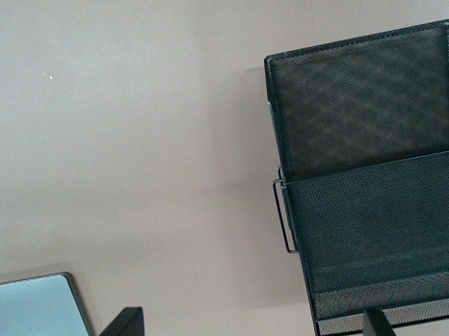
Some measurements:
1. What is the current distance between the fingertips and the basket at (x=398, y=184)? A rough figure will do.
0.43 m
